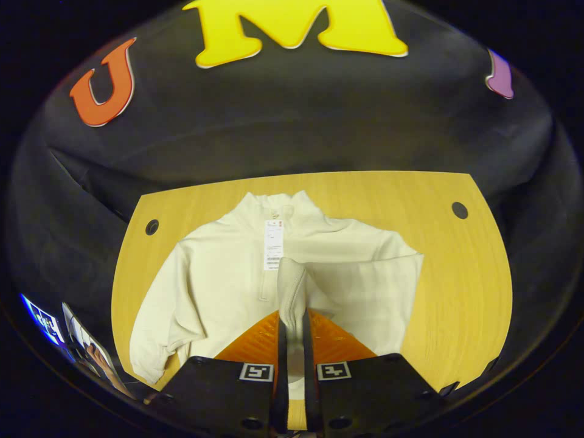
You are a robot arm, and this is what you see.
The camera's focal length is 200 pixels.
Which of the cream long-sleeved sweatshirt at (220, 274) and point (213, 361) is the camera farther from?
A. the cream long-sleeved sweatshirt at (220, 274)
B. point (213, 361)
A. the cream long-sleeved sweatshirt at (220, 274)
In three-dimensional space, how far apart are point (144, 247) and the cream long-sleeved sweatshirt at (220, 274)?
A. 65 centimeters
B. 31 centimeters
B. 31 centimeters
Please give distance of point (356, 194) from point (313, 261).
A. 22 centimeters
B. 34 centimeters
A. 22 centimeters
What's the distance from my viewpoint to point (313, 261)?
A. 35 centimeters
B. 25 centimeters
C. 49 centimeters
A. 35 centimeters
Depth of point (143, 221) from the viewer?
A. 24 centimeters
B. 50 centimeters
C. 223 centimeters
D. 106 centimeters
B. 50 centimeters
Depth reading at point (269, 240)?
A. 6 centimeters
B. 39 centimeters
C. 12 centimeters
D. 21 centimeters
B. 39 centimeters
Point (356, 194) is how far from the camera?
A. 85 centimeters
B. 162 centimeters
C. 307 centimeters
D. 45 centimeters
D. 45 centimeters
